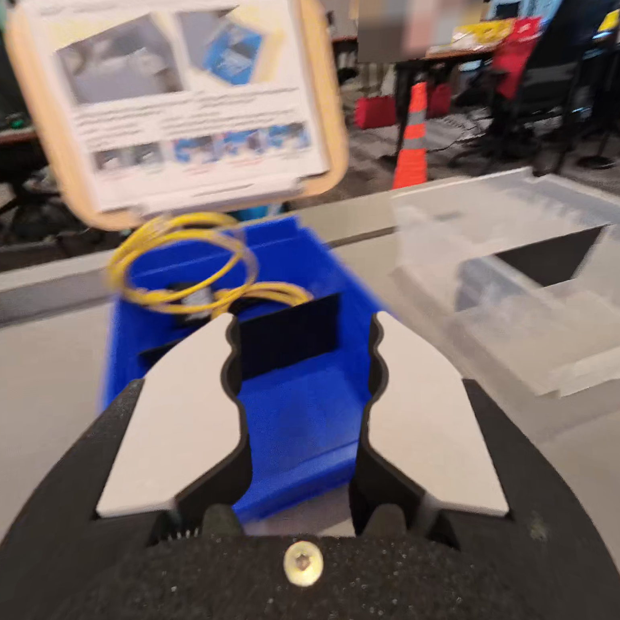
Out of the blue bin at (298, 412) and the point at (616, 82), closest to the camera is the blue bin at (298, 412).
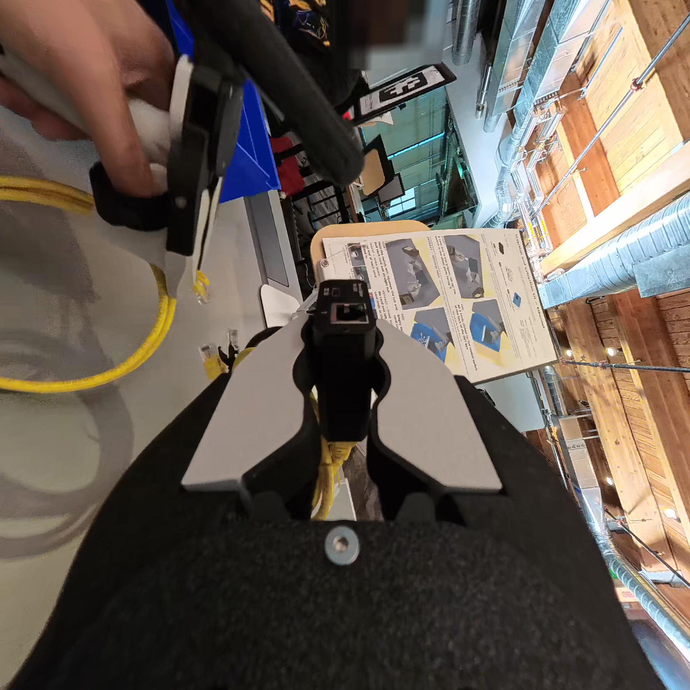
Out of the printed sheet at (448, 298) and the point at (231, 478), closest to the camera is the point at (231, 478).
